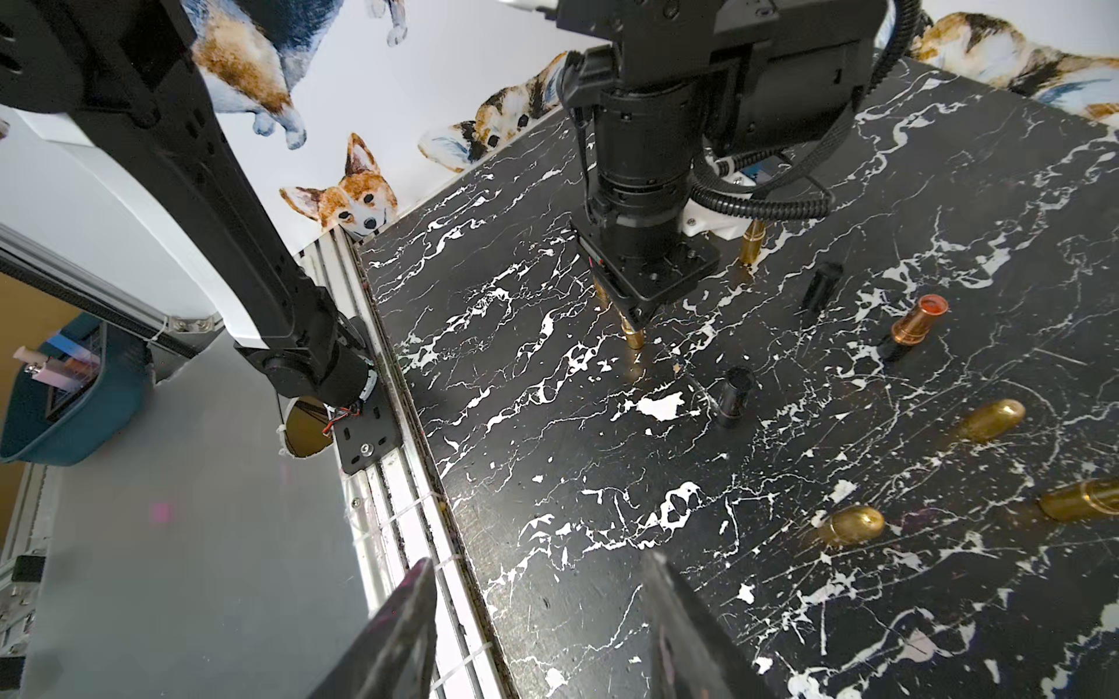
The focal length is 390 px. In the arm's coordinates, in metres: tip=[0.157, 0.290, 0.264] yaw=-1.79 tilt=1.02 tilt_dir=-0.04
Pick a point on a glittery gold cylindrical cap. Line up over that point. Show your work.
Glittery gold cylindrical cap: at (857, 525)
Where the gripper would land: (636, 595)
Gap right in the picture ≈ 0.141 m
Gap up in the picture ≈ 0.034 m
Picture right, in the arm's axes = (cos(yaw), sin(yaw)) = (cos(-1.79), sin(-1.79)) = (-0.217, -0.976)
Picture up, in the arm's axes = (-sin(yaw), cos(yaw)) = (0.976, -0.217)
Move = gap right × picture right + gap up × picture up = 0.141 × (-0.217, -0.976) + 0.034 × (0.976, -0.217) = (0.003, -0.145) m
New position = tip + move = (0.157, 0.290) + (0.003, -0.145) = (0.160, 0.145) m
Length of the move = √(0.003² + (-0.145)²) = 0.145 m
Lined up to begin with (within 0.02 m)? 0.145 ≥ 0.02, so no
